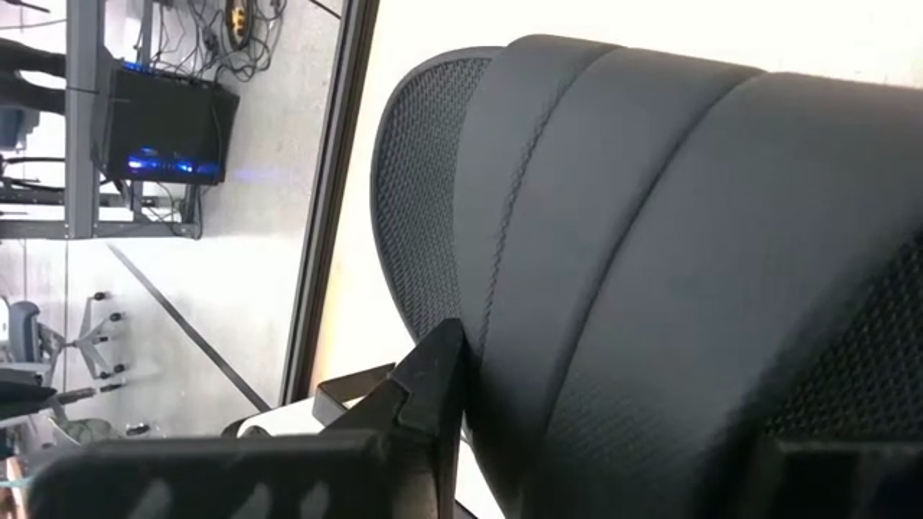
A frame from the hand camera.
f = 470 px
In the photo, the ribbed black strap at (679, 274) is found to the right of the gripper.
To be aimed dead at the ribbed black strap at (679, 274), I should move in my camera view up.
